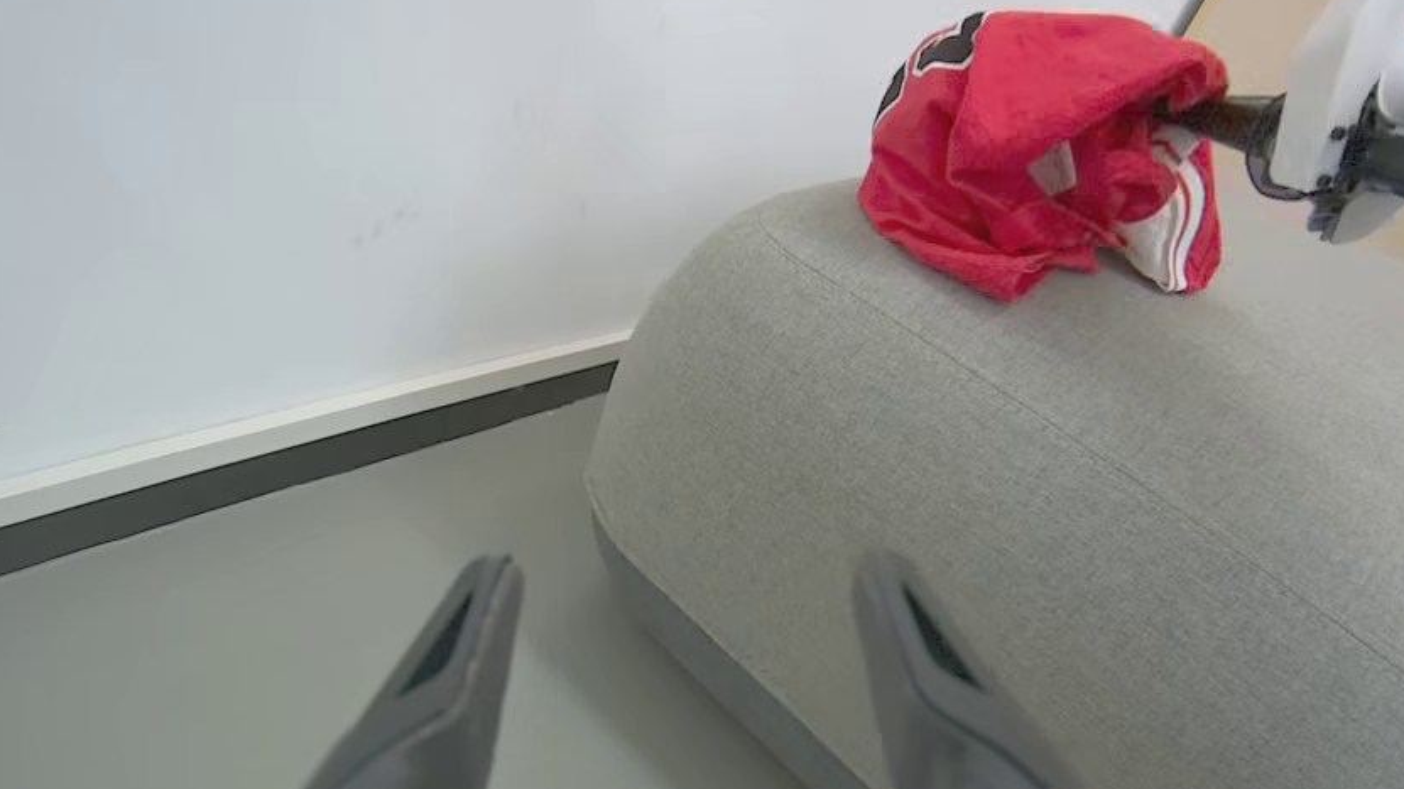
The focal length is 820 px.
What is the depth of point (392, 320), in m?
0.61
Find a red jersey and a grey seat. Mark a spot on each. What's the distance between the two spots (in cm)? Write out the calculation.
Red jersey: pixel (1021, 137), depth ≈ 36.4 cm
Grey seat: pixel (1191, 543), depth ≈ 34.1 cm
Offset in the image plane ≈ 19.2 cm
Depth offset = 36.4 - 34.1 = 2.3 cm
Straight-line distance = √(offset in the image plane² + depth offset²) = √(19.2² + 2.3²) = 19.3 cm
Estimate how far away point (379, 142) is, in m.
0.51
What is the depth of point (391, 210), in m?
0.55
